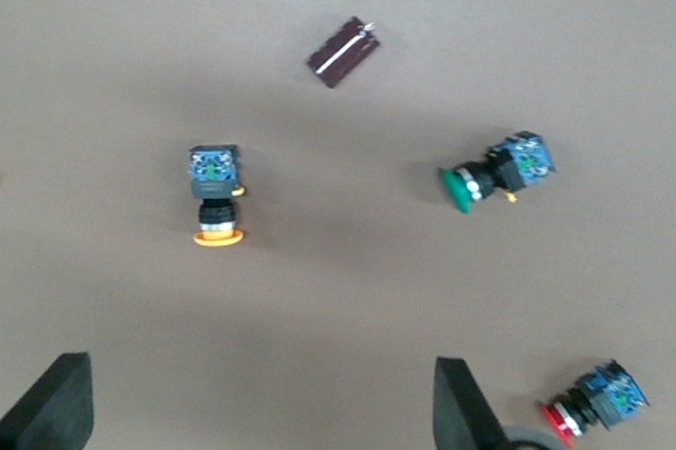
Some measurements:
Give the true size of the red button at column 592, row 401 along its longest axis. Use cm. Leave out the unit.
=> 8
